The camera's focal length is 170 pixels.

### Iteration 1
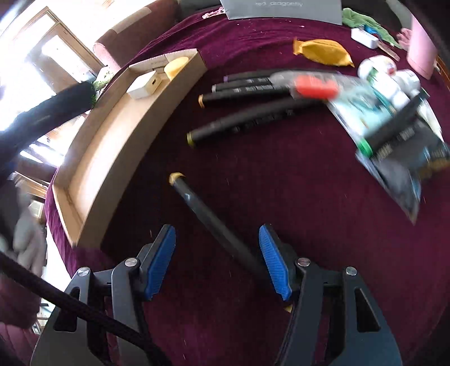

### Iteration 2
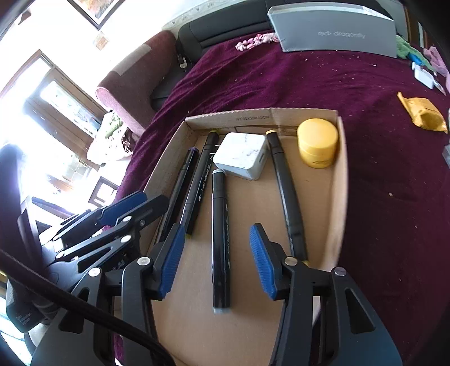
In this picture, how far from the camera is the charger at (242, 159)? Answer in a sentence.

The z-distance from the camera to the charger at (242, 159) is 0.167 m.

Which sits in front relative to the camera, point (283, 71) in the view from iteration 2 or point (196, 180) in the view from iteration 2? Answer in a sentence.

In the depth comparison of point (283, 71) in the view from iteration 2 and point (196, 180) in the view from iteration 2, the closer one is point (196, 180) in the view from iteration 2.

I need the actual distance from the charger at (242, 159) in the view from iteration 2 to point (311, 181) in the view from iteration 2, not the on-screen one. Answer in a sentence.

A straight line from the charger at (242, 159) in the view from iteration 2 to point (311, 181) in the view from iteration 2 would be 0.072 m long.

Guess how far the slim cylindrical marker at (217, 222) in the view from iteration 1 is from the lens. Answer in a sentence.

The distance between the lens and the slim cylindrical marker at (217, 222) in the view from iteration 1 is 0.123 m.

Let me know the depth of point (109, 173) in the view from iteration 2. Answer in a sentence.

The camera's distance to point (109, 173) in the view from iteration 2 comes out to 2.045 m.

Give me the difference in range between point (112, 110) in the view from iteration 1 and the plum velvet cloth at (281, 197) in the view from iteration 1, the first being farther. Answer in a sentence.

The offset in depth of point (112, 110) in the view from iteration 1 relative to the plum velvet cloth at (281, 197) in the view from iteration 1 is 0.157 m.

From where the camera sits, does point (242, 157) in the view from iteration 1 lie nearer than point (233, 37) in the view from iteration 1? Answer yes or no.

Yes

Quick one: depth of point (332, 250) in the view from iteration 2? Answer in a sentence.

Point (332, 250) in the view from iteration 2 has a depth from the camera of 0.093 m.

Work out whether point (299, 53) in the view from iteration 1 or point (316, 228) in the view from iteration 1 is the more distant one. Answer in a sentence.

Comparing point (299, 53) in the view from iteration 1 with point (316, 228) in the view from iteration 1, the object at greater depth is point (299, 53) in the view from iteration 1.

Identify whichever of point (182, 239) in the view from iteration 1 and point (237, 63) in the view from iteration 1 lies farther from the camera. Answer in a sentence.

In terms of distance to the camera, between point (182, 239) in the view from iteration 1 and point (237, 63) in the view from iteration 1 the larger belongs to point (237, 63) in the view from iteration 1.

